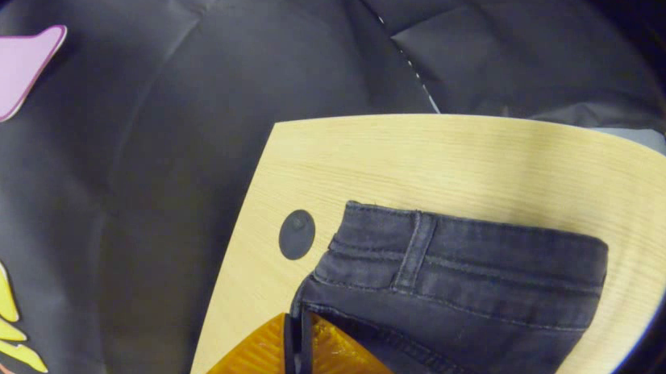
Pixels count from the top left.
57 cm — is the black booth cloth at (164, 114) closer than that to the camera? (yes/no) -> Yes
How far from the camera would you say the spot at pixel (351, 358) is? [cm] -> I'd estimate 8.5 cm.
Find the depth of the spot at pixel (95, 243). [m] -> Estimated at 0.228 m.
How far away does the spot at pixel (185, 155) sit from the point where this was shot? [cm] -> 32.1 cm from the camera.
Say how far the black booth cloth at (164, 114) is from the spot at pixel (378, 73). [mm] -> Somewhere around 425 mm.
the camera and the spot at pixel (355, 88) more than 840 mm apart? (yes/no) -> No
